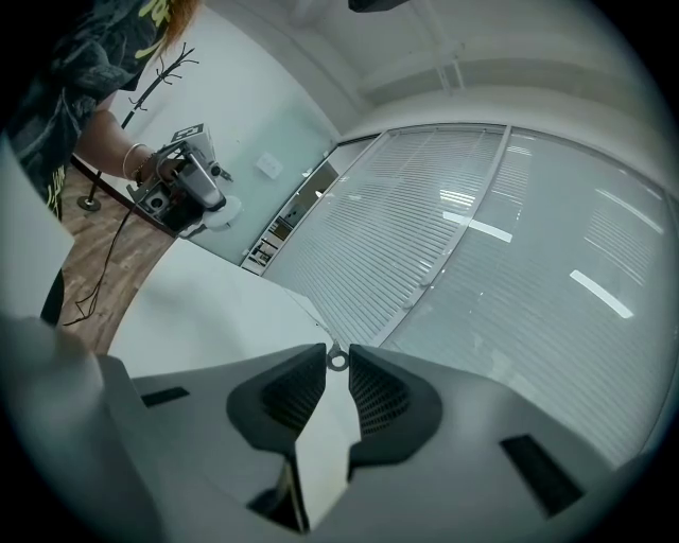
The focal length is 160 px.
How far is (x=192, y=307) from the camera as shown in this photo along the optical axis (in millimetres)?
232

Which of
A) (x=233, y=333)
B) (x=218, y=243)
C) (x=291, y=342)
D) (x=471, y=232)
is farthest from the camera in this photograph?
(x=218, y=243)

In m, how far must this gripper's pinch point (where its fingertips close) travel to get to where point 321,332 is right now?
0.471

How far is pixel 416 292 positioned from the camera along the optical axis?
514mm

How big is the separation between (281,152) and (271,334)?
6.484 feet

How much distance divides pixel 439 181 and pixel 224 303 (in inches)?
38.46

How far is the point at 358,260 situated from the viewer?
2.452 ft

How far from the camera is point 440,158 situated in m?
0.727

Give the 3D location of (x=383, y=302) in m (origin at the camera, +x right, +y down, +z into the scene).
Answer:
(0.161, 0.130, 0.583)

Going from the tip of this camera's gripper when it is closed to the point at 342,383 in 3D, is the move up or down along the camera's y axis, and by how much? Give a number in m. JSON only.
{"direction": "down", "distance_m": 0.239}

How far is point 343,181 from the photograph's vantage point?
1.175m

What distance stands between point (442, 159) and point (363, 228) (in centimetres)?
62.3

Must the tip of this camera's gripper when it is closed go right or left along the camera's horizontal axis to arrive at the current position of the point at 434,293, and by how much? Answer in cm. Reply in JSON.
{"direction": "right", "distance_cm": 31.8}

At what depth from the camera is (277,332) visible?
0.369m

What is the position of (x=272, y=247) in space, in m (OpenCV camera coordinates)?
(-0.973, -0.292, 2.168)

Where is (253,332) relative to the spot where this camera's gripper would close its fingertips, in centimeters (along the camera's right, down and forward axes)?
(-18.1, 8.6, 20.0)

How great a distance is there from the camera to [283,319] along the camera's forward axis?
0.440 metres

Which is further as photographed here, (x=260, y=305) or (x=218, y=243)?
(x=218, y=243)

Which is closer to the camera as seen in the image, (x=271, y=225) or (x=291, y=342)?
(x=291, y=342)

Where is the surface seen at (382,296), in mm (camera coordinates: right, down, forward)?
(161, 108, 597)

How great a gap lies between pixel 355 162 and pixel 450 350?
4.546 ft

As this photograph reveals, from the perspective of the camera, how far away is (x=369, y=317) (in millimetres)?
585

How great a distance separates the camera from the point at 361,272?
0.706 m

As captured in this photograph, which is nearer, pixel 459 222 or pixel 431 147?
pixel 459 222

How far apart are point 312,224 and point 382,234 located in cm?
58.2

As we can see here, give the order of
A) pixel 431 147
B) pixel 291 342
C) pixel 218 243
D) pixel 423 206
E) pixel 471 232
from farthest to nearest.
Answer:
1. pixel 218 243
2. pixel 431 147
3. pixel 423 206
4. pixel 471 232
5. pixel 291 342

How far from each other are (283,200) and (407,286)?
1.801 metres
